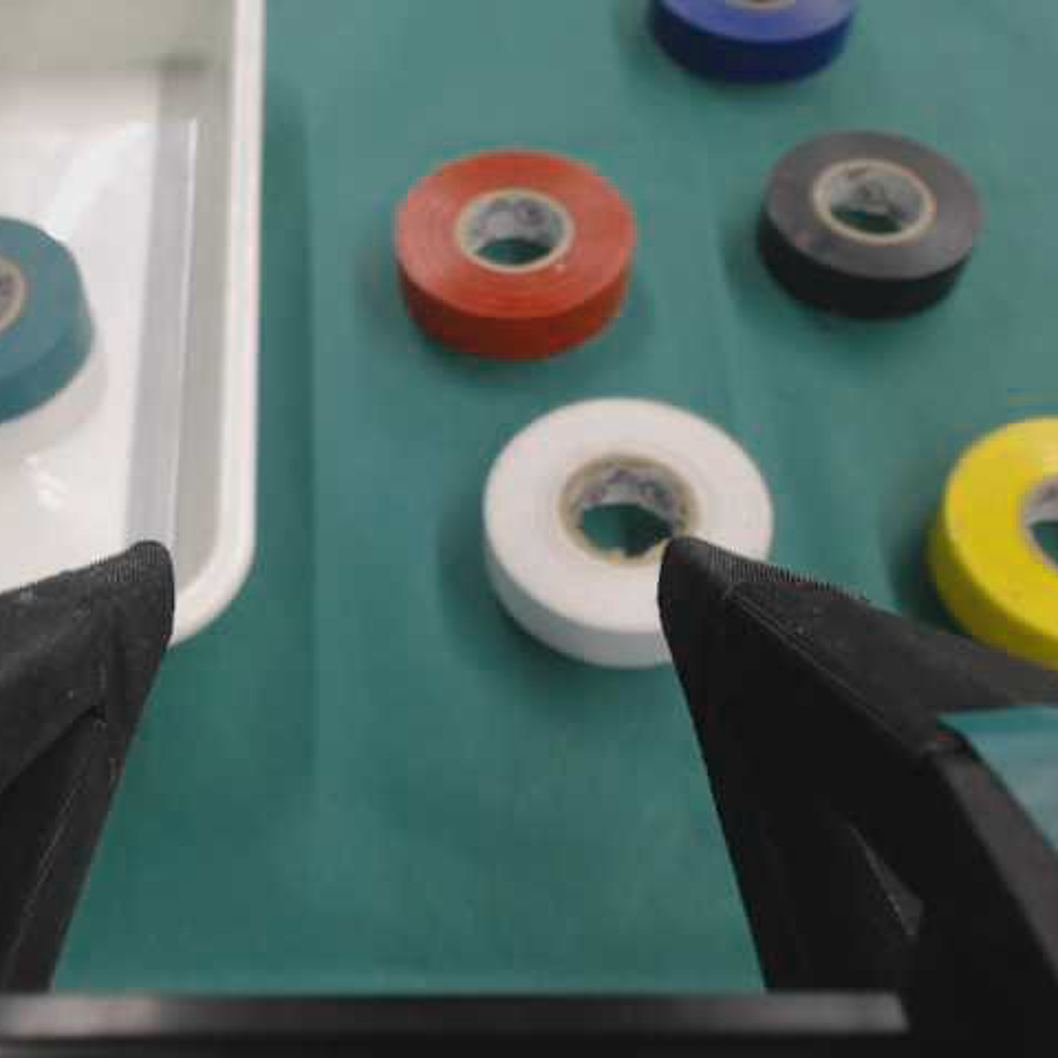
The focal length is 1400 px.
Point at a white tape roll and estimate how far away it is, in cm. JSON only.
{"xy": [580, 596], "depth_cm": 35.7}
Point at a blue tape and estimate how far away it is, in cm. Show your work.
Location: (719, 38)
Edge pixels: (657, 40), (845, 40)
Size in pixels = 845 − 657 = 188 px
True size ≈ 6.6 cm
Depth = focal length × true size / size in pixels = 1400 × 6.6 / 188 = 49.1 cm
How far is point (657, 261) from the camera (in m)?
0.450
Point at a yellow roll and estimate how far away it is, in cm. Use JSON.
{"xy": [1037, 472], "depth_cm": 37.6}
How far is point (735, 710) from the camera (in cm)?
14.1
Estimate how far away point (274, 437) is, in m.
0.415
